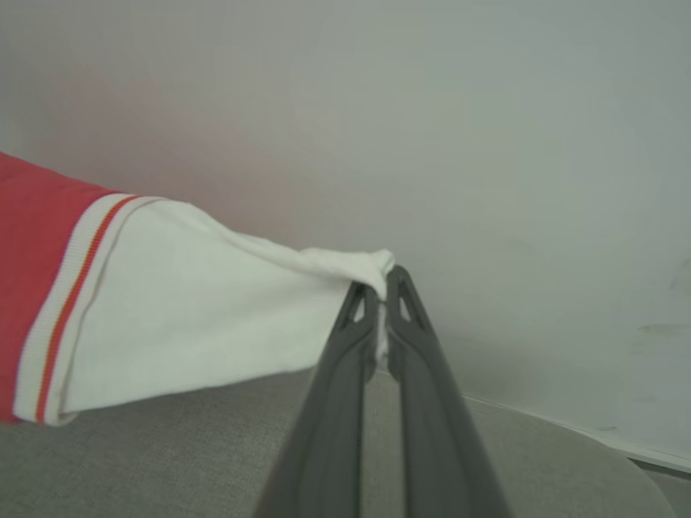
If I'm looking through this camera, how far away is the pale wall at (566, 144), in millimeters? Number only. 250
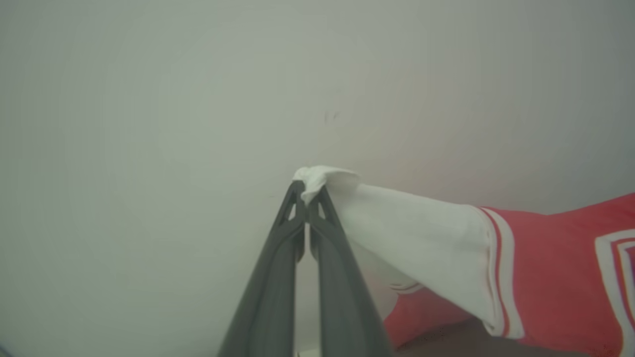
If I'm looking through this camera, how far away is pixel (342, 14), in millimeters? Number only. 267
